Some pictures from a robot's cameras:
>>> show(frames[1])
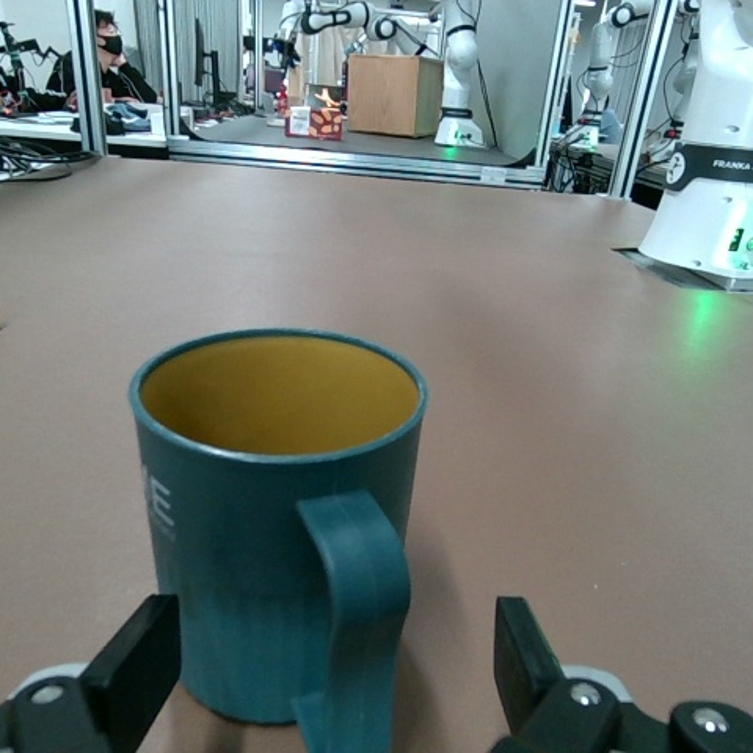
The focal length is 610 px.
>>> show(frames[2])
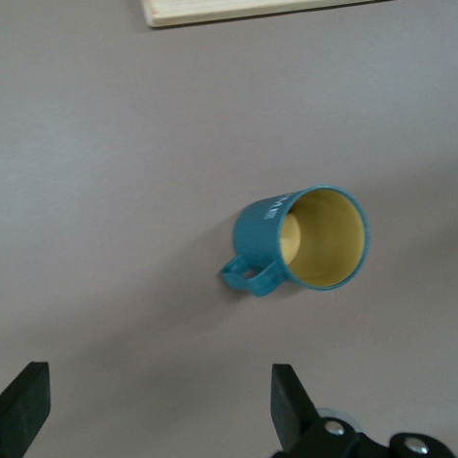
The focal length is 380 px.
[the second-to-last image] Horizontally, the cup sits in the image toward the left.
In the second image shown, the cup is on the right.
